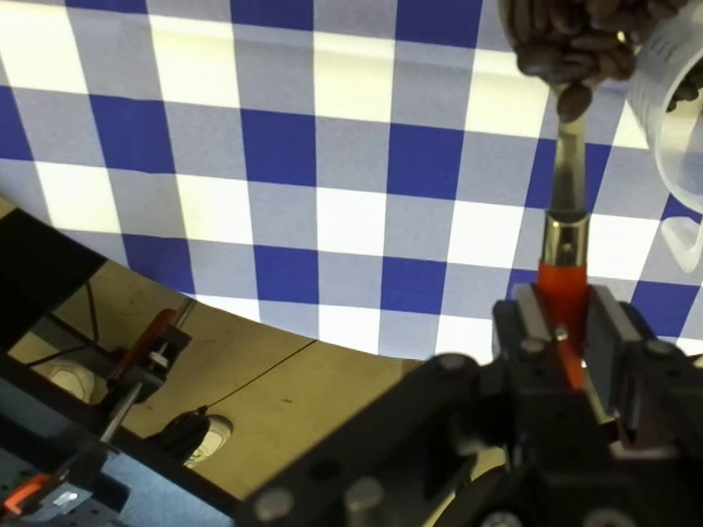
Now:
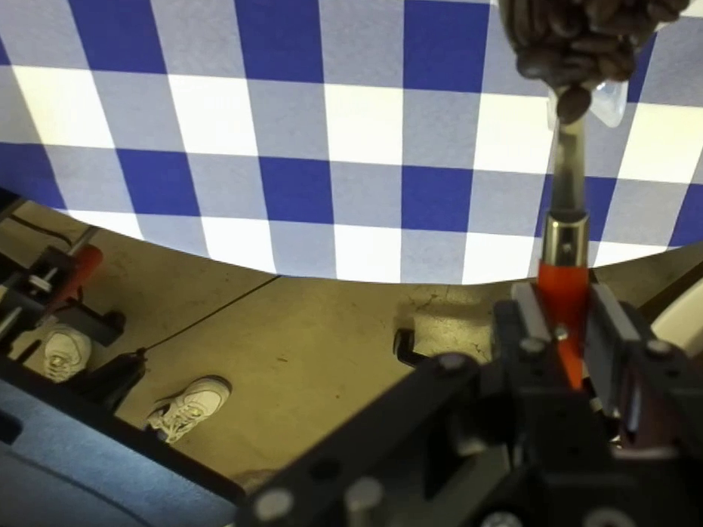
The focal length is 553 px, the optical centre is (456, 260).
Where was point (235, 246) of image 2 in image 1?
[343, 330]
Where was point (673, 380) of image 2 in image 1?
on the gripper
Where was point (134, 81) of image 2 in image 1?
[283, 191]
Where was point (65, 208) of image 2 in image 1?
[193, 293]
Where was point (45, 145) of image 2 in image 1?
[189, 239]
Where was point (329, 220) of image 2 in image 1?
[434, 311]
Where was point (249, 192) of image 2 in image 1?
[366, 285]
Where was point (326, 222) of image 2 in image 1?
[431, 312]
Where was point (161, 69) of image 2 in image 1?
[311, 183]
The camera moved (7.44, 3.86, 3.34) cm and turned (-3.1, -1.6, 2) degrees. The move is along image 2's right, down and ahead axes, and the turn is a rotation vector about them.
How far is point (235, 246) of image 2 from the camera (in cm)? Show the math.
In image 1: (343, 330)
Lens distortion: small
With the camera's turn undone = (343, 330) rotated by (3.1, 1.6, -2) degrees = (362, 303)
Disparity in x = 362 − 235 = 127 px
Pixels from centre = 362 − 456 = -94 px
Depth = (focal length × move right − pixels from centre × move ahead) / disparity = (553 × 7.44 − (-94) × 3.34) / 127 = (4114.32 − (-313.96)) / 127 = 4428.28 / 127 = 34.9 cm
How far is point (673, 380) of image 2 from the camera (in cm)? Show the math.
In image 1: it moves with the camera, so can't triangulate
Depth by eye ≈ 11.4 cm
